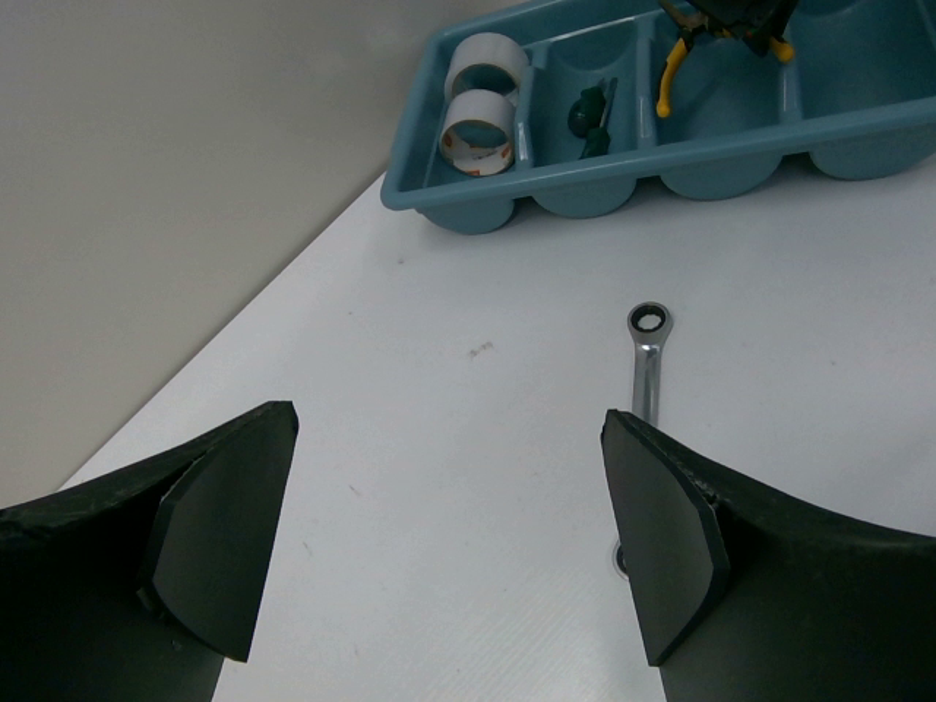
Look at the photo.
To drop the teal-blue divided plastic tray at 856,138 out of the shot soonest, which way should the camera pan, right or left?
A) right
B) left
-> B
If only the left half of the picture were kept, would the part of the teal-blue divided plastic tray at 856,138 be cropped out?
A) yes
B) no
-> A
